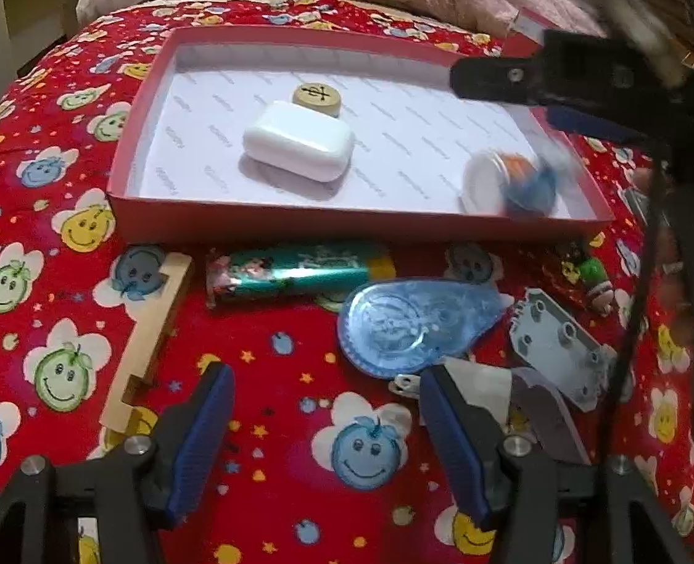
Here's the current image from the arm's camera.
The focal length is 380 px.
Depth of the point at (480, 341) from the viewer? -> 16.7 cm
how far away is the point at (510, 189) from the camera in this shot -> 17.0 cm
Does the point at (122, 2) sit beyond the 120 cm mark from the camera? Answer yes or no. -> No
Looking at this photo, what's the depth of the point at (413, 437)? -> 14.0 cm
